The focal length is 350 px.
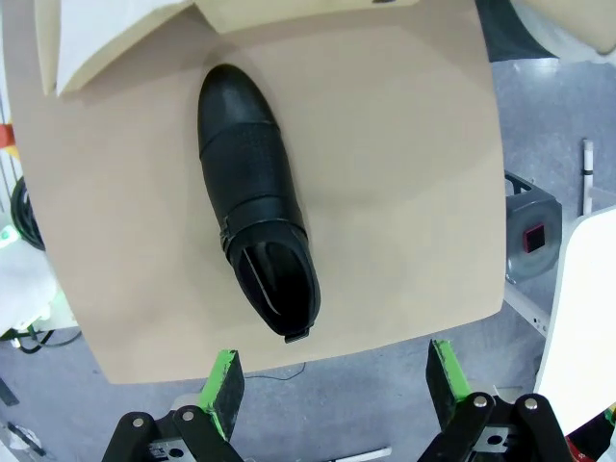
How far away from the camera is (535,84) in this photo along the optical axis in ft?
3.798

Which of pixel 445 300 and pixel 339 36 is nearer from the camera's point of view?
pixel 339 36

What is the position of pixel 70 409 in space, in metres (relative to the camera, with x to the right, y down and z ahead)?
(-1.509, 1.082, 1.665)

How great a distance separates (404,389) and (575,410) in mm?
1158

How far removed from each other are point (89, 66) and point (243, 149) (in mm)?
173

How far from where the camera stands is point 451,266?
41.1 centimetres

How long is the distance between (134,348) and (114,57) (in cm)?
36.9

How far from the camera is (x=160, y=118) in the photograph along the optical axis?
33.7cm

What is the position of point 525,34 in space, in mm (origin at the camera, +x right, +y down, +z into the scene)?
(349, -330, 410)

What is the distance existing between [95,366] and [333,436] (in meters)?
1.366

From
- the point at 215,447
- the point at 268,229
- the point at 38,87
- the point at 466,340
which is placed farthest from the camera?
the point at 466,340

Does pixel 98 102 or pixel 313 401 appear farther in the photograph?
pixel 313 401

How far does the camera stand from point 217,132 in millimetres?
306

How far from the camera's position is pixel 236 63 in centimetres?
32.4

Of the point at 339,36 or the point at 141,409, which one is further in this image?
the point at 141,409

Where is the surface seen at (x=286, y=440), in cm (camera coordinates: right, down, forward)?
(-11.7, 111.2, 171.3)

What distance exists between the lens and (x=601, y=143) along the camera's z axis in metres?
1.251

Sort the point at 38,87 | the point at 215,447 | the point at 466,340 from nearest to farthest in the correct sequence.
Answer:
1. the point at 215,447
2. the point at 38,87
3. the point at 466,340

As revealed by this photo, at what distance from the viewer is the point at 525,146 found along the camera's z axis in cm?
125.0

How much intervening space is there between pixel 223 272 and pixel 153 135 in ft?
0.578

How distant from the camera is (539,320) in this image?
2.035 feet

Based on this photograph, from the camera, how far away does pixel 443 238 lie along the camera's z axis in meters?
0.398

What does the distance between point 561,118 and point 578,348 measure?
1232 millimetres
